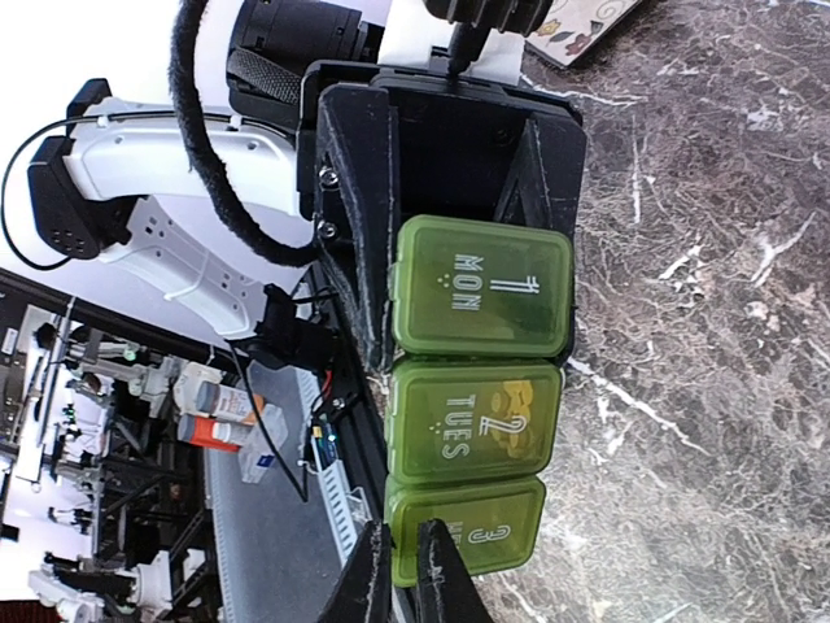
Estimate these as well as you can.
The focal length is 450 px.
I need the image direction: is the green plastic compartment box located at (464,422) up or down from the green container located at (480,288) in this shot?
down
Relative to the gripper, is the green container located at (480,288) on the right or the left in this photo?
right
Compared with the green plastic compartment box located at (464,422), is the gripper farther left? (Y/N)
Y
